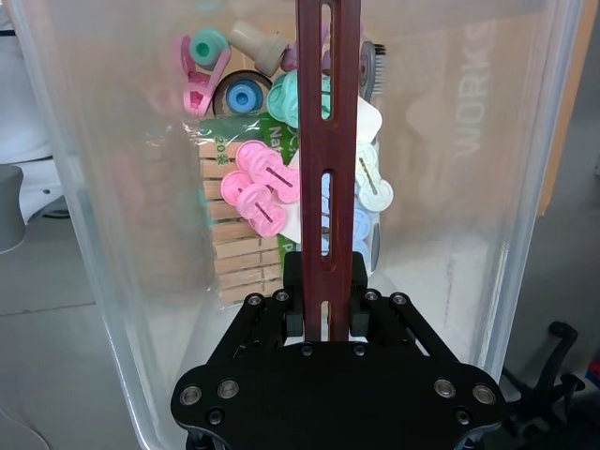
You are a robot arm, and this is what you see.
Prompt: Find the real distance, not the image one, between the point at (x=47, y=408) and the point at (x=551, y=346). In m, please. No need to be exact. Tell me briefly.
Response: Best guess: 2.0 m.

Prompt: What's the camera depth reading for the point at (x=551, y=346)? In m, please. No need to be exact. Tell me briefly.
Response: 1.6 m.

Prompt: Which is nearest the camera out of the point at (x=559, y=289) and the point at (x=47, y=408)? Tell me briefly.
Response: The point at (x=47, y=408) sits closer.

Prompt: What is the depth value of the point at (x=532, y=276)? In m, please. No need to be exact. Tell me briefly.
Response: Approximately 1.4 m.

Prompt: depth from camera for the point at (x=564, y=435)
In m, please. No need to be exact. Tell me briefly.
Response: It's about 1.1 m away.

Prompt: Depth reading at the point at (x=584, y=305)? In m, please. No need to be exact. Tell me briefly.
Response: Approximately 1.5 m.

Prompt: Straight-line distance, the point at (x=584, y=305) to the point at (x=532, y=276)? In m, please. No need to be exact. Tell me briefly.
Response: They're about 0.3 m apart.

